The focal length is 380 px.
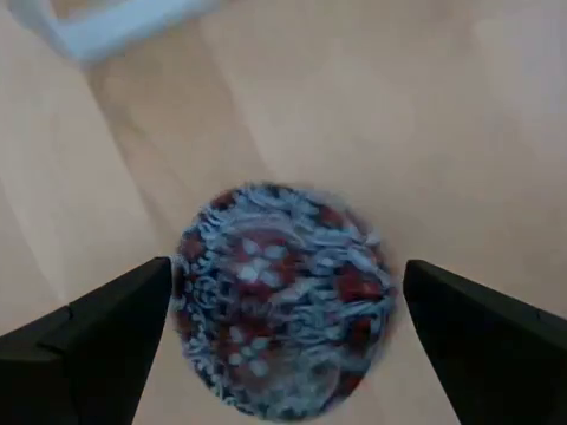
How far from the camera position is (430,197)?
0.486ft

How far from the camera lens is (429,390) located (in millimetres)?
148

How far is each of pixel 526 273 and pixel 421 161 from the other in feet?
0.19

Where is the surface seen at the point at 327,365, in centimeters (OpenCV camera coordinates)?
(1.2, 4.1, 10.3)

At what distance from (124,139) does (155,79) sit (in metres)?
0.03

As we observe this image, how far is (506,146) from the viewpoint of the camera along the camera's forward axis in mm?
151

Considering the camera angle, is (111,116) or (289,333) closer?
(289,333)

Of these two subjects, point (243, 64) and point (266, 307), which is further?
point (243, 64)

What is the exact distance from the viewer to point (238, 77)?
0.466 ft

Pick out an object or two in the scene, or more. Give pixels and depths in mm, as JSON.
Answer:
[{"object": "purple patterned cup", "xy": [287, 301], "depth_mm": 102}]

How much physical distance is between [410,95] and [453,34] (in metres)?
0.03

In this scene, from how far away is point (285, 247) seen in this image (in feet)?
0.34

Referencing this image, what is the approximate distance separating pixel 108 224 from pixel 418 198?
11.7cm

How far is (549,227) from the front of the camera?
15.2 centimetres

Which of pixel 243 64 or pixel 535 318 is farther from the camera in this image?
pixel 243 64

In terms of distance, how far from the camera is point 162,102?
0.457 feet

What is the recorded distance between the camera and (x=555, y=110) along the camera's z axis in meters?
0.15

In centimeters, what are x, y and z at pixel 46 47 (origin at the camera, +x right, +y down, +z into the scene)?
(-8.8, -6.1, 13.5)
